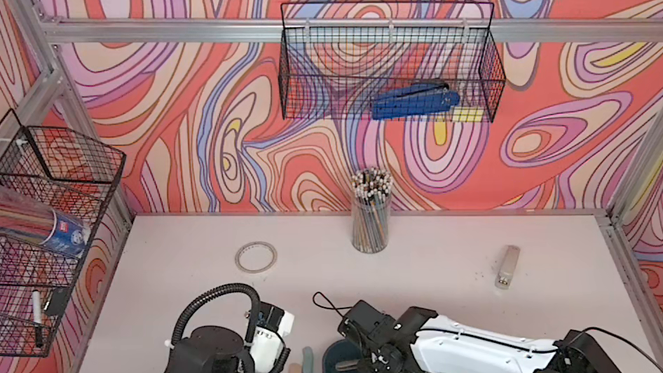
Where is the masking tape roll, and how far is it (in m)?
(256, 257), 1.151 m
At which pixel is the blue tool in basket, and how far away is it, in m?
(439, 97), 0.879 m
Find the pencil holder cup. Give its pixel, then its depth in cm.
(371, 188), 101.8 cm
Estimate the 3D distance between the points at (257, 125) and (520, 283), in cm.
65.6
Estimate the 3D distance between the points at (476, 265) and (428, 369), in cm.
54.4
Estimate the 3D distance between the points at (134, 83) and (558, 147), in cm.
89.9
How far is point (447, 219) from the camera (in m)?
1.25
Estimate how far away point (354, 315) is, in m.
0.75
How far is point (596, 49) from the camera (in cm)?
97.2
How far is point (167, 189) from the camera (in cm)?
121.2
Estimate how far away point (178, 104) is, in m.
1.05
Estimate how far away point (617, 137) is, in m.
1.12
